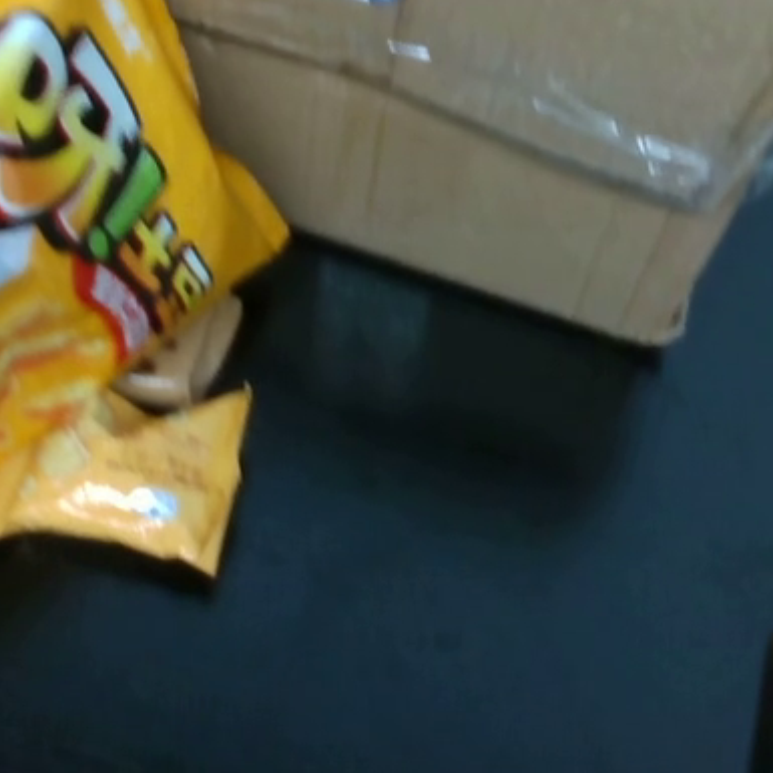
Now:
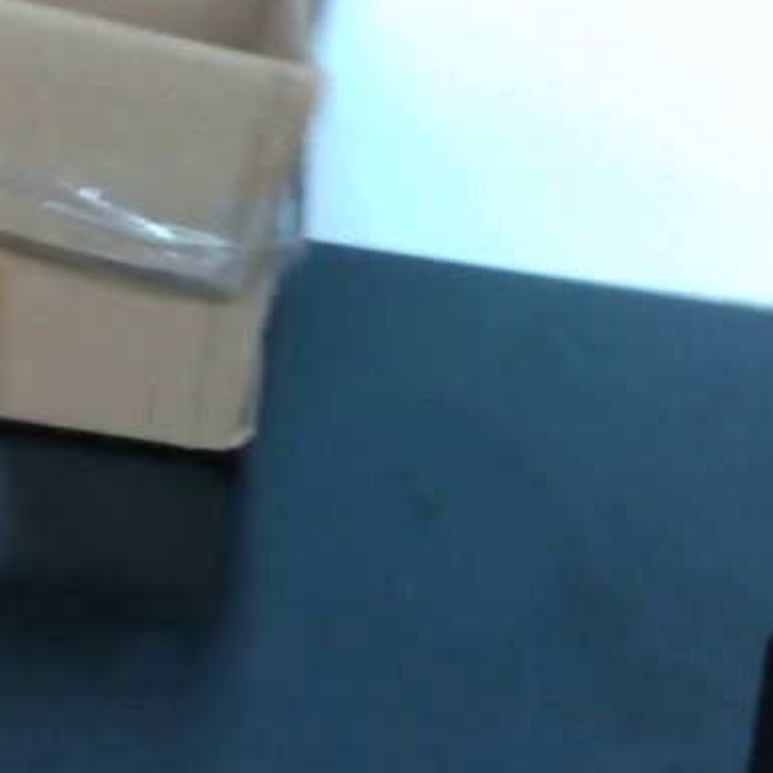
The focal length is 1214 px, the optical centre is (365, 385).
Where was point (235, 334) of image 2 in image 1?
[691, 243]
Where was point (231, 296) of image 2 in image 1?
[701, 212]
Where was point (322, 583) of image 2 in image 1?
[731, 511]
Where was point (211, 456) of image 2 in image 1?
[632, 347]
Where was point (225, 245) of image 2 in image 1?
[709, 166]
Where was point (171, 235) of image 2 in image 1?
[651, 148]
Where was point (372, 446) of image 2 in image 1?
out of view
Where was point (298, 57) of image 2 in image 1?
out of view
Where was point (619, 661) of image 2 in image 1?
out of view
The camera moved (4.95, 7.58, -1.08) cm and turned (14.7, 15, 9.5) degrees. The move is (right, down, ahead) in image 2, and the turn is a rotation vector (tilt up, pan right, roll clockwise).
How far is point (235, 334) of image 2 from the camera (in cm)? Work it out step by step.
Match in image 1: (691, 243)
Lens distortion: small
With the camera's turn undone = (691, 243) rotated by (-14.7, -15, -9.5) degrees = (364, 532)
Parallax in y = 532 - 334 = 198 px
Pixels from centre = 532 - 385 = 147 px
Depth = (focal length × move down - pixels from centre × move ahead) / parallax = (1214 × 7.58 - 147 × (-1.08)) / 198 = (9202.12 - (-158.76)) / 198 = 9360.88 / 198 = 47.3 cm
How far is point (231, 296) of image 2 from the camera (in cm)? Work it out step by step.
Match in image 1: (701, 212)
Lens distortion: small
With the camera's turn undone = (701, 212) rotated by (-14.7, -15, -9.5) degrees = (367, 501)
Parallax in y = 501 - 296 = 205 px
Pixels from centre = 501 - 385 = 116 px
Depth = (focal length × move down - pixels from centre × move ahead) / parallax = (1214 × 7.58 - 116 × (-1.08)) / 205 = (9202.12 - (-125.28)) / 205 = 9327.4 / 205 = 45.5 cm
